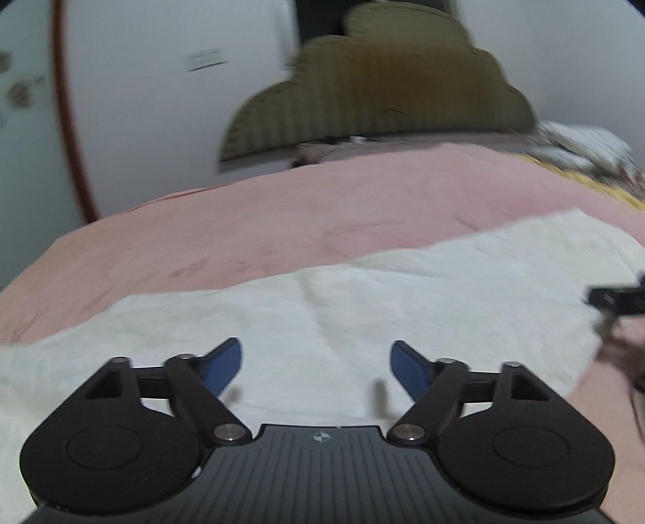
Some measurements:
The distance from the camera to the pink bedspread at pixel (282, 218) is 40.3 cm.
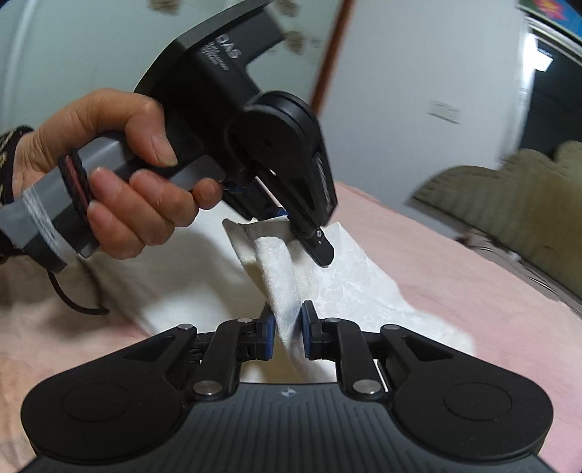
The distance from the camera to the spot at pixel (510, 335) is 24.9 cm.
